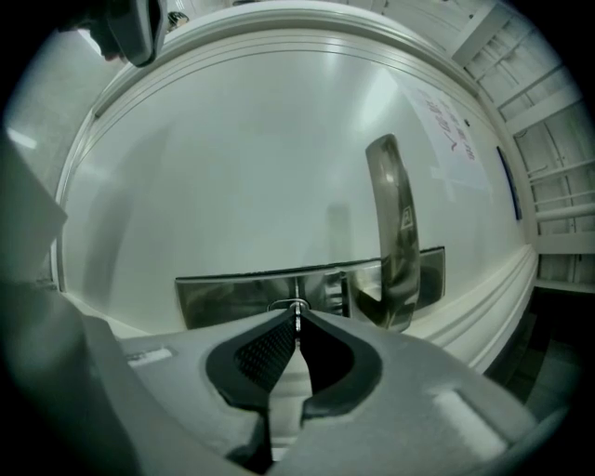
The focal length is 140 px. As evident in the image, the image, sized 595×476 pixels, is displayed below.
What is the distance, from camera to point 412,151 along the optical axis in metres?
0.144

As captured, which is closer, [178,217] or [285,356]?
[285,356]

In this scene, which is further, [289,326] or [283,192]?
[283,192]

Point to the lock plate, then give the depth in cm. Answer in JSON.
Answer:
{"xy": [232, 300], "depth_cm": 11.7}

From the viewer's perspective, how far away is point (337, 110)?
0.144 m

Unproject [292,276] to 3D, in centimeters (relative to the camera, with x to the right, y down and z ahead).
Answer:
(-0.5, 3.5, 12.1)

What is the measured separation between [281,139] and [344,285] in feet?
0.545

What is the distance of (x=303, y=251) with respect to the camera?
13.1cm

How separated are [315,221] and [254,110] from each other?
16.7 centimetres

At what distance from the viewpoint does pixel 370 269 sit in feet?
0.400

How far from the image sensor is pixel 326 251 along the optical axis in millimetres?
132

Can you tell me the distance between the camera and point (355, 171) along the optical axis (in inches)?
5.44

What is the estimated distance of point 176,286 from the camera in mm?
122

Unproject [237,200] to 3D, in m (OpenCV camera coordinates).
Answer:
(-0.061, -0.037, 0.132)

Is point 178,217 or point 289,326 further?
point 178,217

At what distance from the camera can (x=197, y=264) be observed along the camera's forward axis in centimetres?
12.5

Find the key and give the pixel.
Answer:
(298, 312)
